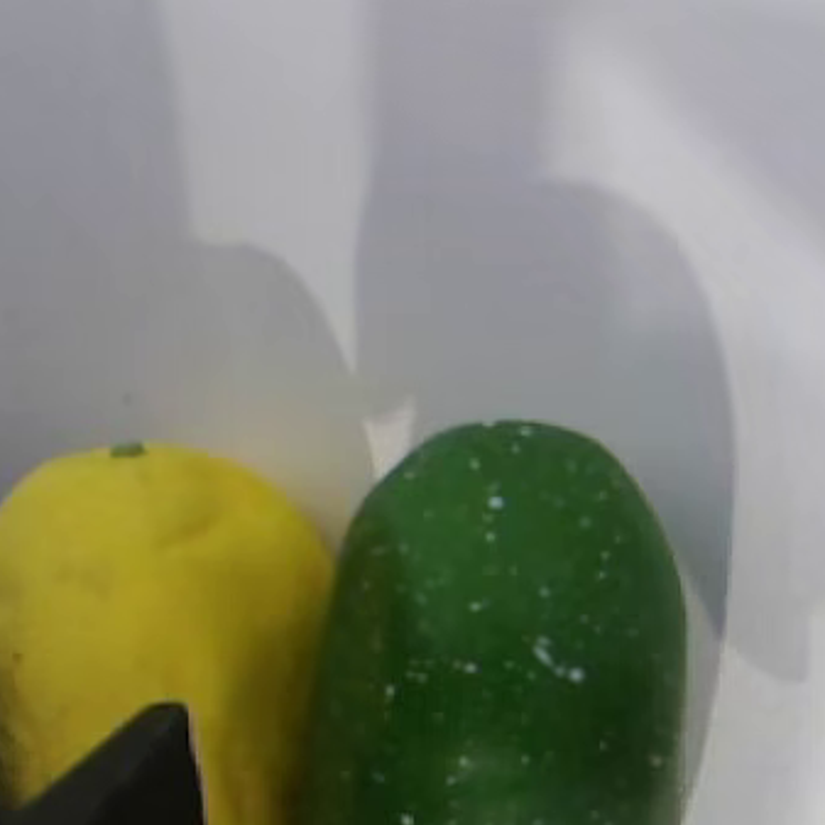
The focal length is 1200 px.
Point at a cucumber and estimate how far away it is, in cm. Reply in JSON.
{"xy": [490, 796], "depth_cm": 12.1}
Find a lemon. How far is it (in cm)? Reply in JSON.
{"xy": [138, 576], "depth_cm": 13.8}
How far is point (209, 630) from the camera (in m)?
0.14
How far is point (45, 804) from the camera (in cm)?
9.5
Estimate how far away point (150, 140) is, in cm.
16.1
